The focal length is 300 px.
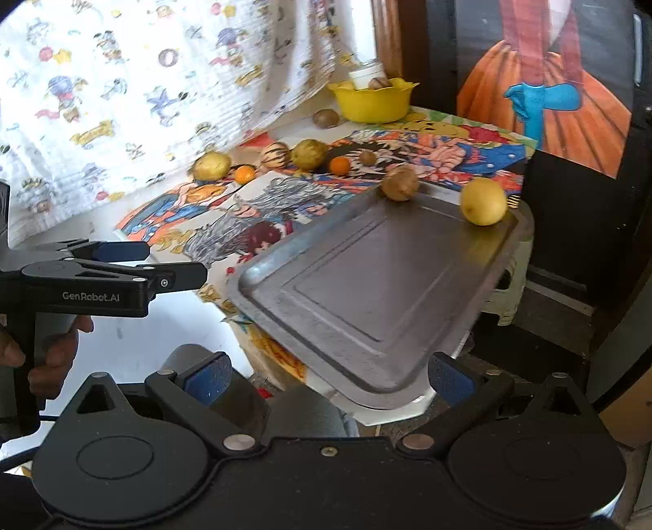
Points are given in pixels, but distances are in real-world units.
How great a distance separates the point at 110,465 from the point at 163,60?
528 mm

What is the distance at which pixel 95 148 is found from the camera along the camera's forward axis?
32.2cm

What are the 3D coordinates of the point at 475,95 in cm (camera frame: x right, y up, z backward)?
(46.7, 59.5, -75.9)

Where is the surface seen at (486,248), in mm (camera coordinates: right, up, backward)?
(166, 35, -292)

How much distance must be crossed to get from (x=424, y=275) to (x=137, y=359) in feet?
1.91

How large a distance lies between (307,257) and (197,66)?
39.4cm

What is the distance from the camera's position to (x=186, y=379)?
0.09 m

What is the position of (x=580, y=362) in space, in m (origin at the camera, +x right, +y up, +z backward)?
(0.866, -0.279, -0.761)

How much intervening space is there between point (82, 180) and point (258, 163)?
0.33 meters

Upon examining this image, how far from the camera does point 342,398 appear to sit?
20.2 centimetres

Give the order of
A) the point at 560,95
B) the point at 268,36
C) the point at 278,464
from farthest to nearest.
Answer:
the point at 560,95 → the point at 268,36 → the point at 278,464

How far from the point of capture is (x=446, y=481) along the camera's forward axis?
44 mm

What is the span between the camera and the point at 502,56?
616 mm

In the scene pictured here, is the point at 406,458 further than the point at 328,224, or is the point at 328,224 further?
the point at 328,224

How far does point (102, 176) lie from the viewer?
35.5cm

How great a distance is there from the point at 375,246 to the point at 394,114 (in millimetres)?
477

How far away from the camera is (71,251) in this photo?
162mm

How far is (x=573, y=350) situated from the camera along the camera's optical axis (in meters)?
0.80

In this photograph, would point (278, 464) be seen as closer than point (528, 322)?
Yes

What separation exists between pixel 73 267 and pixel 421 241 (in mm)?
305

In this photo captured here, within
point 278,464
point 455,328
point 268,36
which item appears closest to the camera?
point 278,464

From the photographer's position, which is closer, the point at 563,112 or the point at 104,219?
the point at 104,219

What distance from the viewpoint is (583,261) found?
2.797ft
